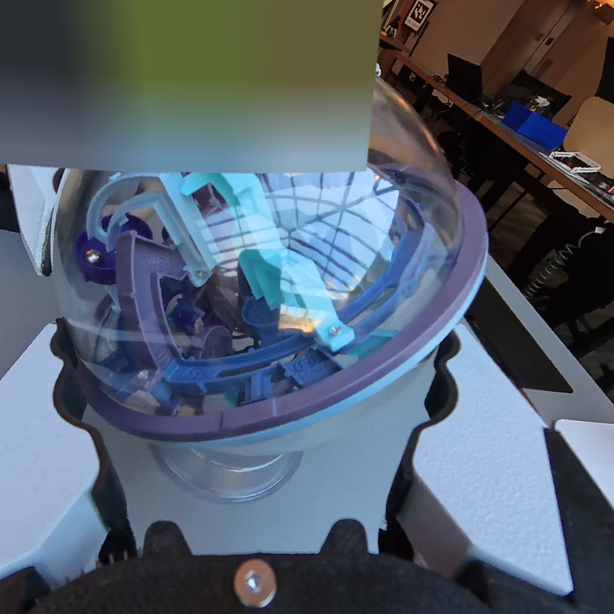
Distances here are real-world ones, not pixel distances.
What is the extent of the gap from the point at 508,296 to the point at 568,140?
1.860 meters

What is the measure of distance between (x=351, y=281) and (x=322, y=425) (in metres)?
0.044

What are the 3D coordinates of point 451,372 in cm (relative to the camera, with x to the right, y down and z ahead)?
(3.7, 1.8, 10.0)

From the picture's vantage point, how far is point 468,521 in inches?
2.47

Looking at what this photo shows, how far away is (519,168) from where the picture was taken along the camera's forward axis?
2104mm

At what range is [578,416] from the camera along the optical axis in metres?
0.435

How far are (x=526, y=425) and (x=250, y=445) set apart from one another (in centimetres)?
7.0

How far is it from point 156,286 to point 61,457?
0.178 feet

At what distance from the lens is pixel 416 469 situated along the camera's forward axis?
7.1 centimetres

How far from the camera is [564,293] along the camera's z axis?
7.198ft

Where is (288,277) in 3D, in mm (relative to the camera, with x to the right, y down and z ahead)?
(-6, -8, 104)

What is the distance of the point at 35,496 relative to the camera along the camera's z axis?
0.186 ft

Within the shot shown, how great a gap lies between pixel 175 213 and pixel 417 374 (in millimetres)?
308

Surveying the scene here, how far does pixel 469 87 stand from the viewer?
2285 millimetres

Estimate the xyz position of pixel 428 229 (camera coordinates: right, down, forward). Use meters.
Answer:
(0.035, -0.023, 0.116)

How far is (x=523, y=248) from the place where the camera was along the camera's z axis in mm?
2421

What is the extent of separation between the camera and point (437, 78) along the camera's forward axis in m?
2.511
